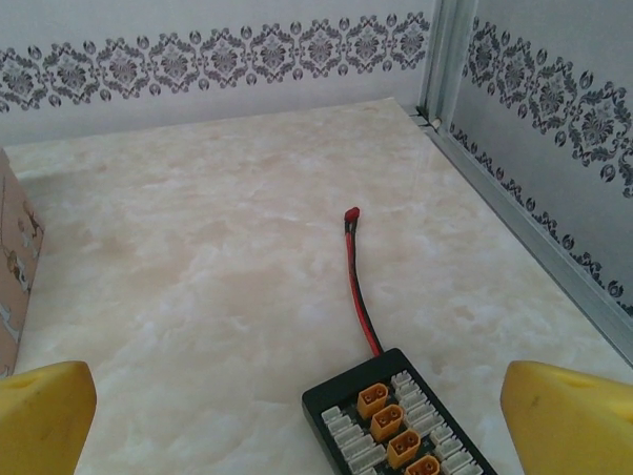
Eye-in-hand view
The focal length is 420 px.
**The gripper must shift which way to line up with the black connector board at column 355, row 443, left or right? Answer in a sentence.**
To grasp the black connector board at column 355, row 443, the jaws have to slide right.

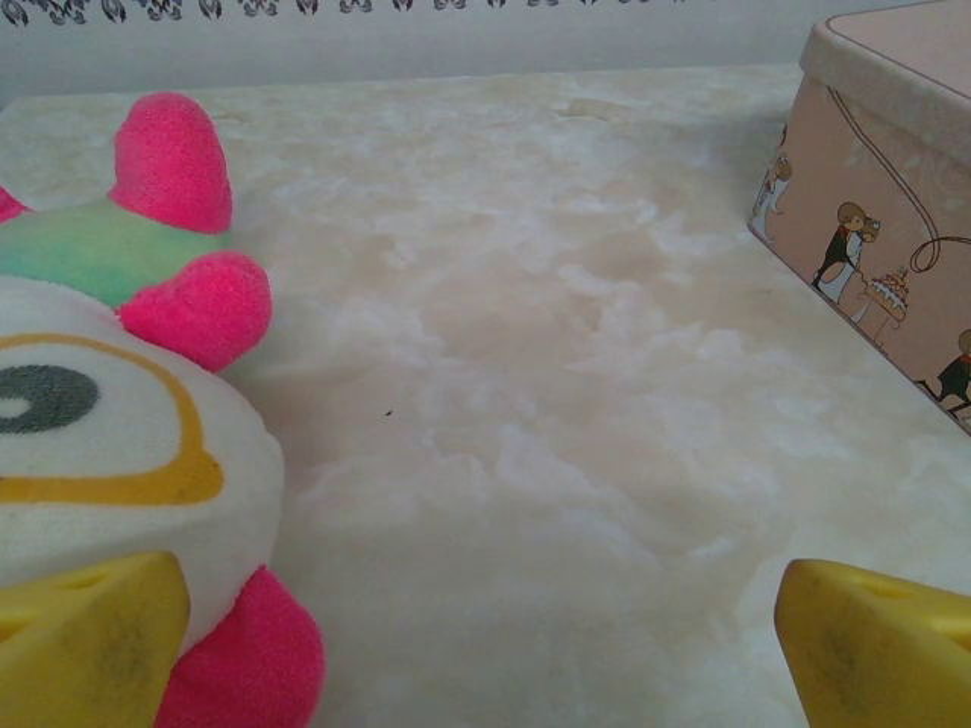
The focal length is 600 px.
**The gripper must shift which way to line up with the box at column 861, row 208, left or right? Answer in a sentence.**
To grasp the box at column 861, row 208, the jaws have to slide right.

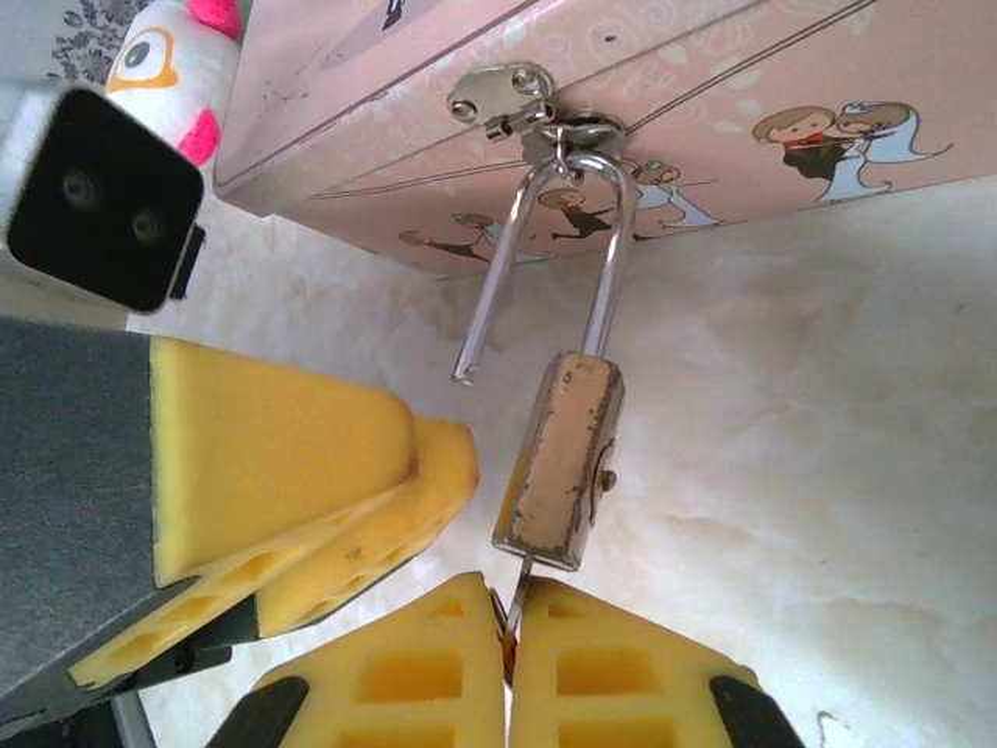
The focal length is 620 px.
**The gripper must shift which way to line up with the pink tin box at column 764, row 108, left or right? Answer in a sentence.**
To grasp the pink tin box at column 764, row 108, the jaws have to slide right.

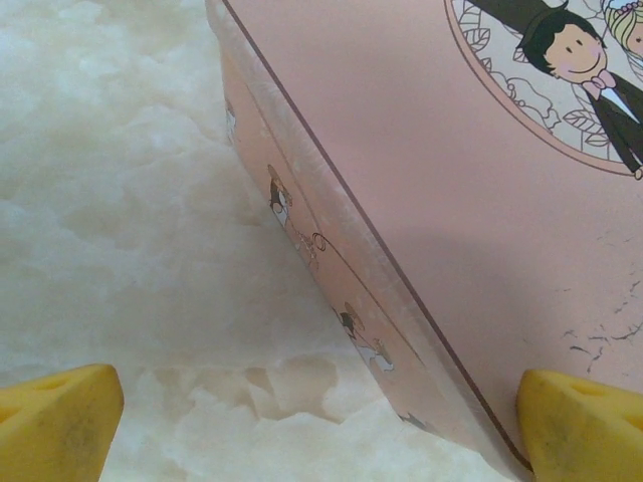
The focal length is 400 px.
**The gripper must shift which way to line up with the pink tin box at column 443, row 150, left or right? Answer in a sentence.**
To grasp the pink tin box at column 443, row 150, the jaws have to slide right.

